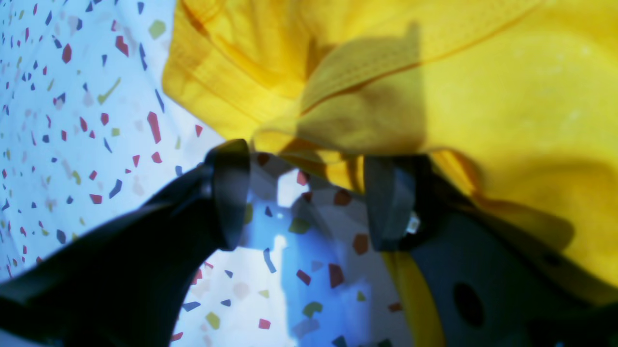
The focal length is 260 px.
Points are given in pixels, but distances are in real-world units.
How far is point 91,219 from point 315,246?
0.191 meters

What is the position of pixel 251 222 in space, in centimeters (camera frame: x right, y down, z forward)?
(-3.8, 2.8, 15.9)

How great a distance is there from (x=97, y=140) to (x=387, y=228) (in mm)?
221

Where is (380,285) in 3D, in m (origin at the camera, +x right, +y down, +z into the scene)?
(0.035, 0.057, 0.136)

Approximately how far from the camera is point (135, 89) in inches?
6.91

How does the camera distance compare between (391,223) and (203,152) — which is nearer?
(391,223)

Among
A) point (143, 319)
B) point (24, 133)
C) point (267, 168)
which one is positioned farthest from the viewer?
point (24, 133)

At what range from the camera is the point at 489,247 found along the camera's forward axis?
0.062 meters

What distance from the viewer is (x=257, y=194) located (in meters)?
0.155

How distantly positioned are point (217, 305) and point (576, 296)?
18.3 cm

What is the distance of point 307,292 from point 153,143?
0.140 metres

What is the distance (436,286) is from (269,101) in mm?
103

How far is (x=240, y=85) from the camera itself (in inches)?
5.03

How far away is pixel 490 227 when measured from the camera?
0.063 meters

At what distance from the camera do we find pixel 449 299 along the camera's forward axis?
7.6 centimetres

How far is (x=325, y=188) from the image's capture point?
141mm

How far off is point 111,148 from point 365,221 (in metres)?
0.188

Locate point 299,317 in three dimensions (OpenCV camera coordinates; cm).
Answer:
(-0.9, 8.4, 15.5)

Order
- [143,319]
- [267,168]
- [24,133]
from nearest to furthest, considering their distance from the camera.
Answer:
[143,319]
[267,168]
[24,133]

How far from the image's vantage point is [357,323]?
143 millimetres

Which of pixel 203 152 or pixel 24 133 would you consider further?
pixel 24 133

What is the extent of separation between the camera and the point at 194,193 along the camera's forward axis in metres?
0.080

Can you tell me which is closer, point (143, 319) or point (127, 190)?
point (143, 319)
